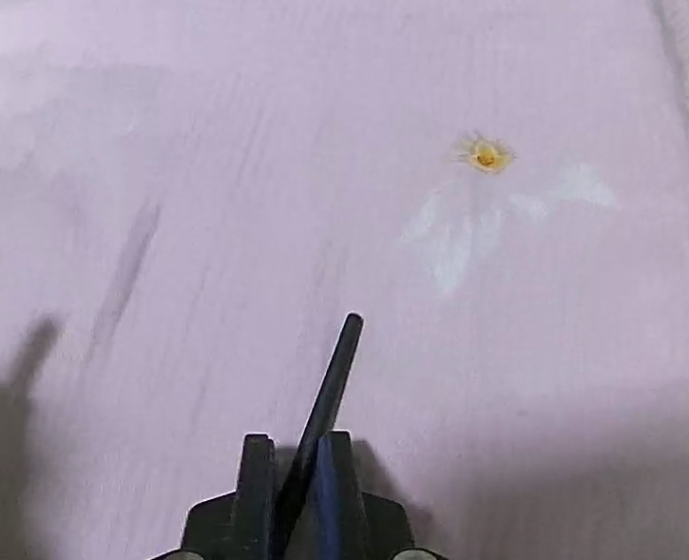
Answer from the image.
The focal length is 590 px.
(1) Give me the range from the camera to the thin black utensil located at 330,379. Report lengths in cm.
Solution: 12.9 cm.
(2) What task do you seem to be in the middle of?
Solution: Moving a thin black stick-like item over a cloth
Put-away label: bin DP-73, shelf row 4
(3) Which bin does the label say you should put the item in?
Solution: Bin DP-73
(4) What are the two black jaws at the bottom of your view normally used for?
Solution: Gripping objects
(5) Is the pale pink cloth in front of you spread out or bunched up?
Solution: The cloth is spread out mostly flat.
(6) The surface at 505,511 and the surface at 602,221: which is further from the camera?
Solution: The surface at 602,221.
